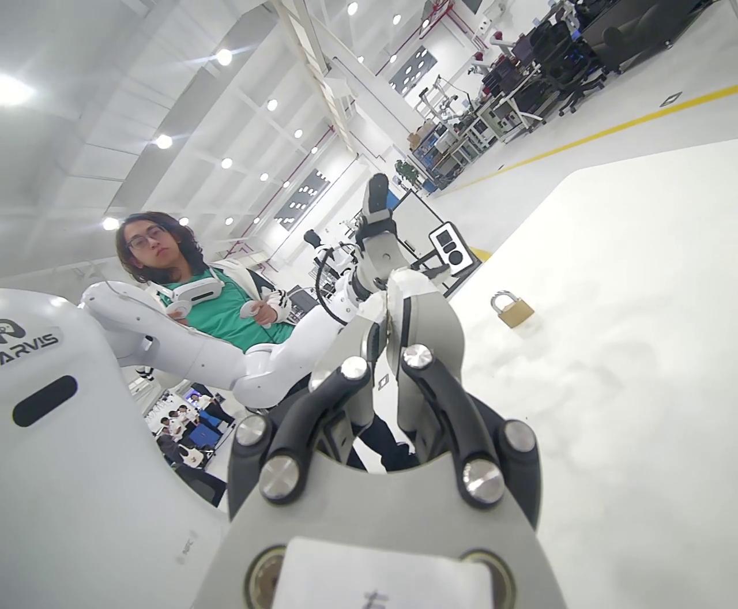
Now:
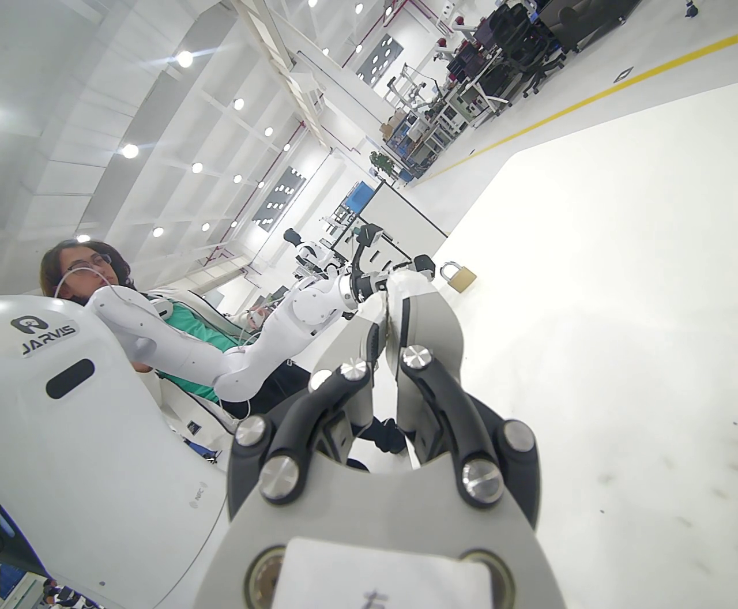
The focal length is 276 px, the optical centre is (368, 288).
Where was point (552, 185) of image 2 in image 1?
[633, 212]
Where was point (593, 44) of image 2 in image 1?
[636, 67]
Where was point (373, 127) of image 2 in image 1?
[401, 136]
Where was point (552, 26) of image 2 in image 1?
[595, 45]
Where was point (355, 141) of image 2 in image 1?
[381, 149]
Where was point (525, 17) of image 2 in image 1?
[567, 35]
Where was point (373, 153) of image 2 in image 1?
[399, 162]
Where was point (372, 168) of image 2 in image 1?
[396, 176]
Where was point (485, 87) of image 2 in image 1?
[519, 103]
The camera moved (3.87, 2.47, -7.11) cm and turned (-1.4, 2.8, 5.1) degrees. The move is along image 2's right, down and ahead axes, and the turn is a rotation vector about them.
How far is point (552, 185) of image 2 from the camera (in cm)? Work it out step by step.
Match in image 1: (633, 212)
Lens distortion: too large to triangulate
Depth by eye: about 46.8 cm
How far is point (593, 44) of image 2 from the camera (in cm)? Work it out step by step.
Match in image 1: (636, 67)
Lens distortion: too large to triangulate
Depth by eye: about 290.2 cm
